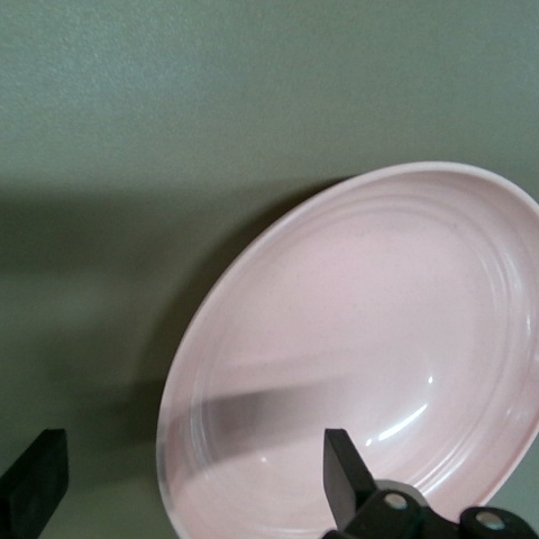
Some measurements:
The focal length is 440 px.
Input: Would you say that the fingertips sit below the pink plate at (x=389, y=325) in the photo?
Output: yes
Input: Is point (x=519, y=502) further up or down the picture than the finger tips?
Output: down
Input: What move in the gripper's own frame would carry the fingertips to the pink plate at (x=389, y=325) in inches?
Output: right 3.3, up 1.4, forward 1.3
